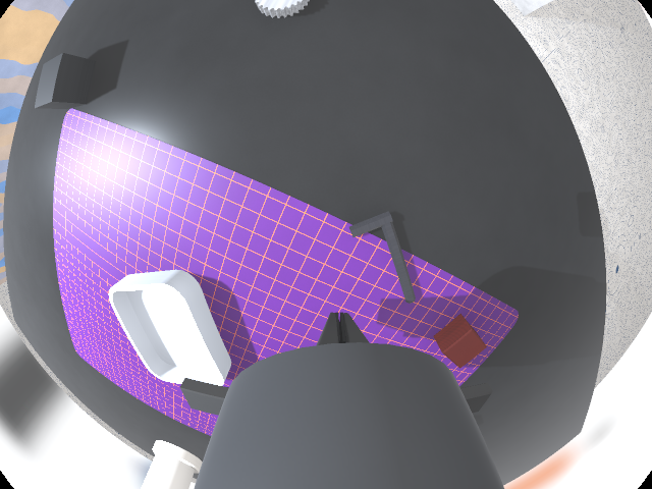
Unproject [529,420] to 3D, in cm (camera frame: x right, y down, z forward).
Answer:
(33.3, 28.8, 23.0)

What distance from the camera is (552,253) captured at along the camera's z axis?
13.3 centimetres

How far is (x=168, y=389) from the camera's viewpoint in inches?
7.23

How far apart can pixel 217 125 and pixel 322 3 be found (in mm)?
89

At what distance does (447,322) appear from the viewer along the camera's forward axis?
14.9cm

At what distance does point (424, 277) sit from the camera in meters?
0.137

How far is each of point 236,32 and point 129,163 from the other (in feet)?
0.329

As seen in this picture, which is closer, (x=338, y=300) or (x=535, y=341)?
(x=338, y=300)

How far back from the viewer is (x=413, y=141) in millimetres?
113

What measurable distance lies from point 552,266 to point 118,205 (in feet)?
1.053

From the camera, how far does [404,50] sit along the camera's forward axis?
9.6 centimetres

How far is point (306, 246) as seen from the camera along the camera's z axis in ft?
0.431

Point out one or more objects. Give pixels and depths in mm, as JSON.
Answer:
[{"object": "tray", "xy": [170, 326], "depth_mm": 150}, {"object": "hex key", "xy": [392, 247], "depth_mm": 125}, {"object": "block", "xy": [459, 341], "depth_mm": 132}]

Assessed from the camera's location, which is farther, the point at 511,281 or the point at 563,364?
the point at 563,364

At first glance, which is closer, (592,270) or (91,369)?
(592,270)

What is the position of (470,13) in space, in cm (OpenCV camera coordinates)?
(8.6, -13.8, 8.2)

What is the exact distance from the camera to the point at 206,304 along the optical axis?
144mm

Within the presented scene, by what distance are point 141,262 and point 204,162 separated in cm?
8.6
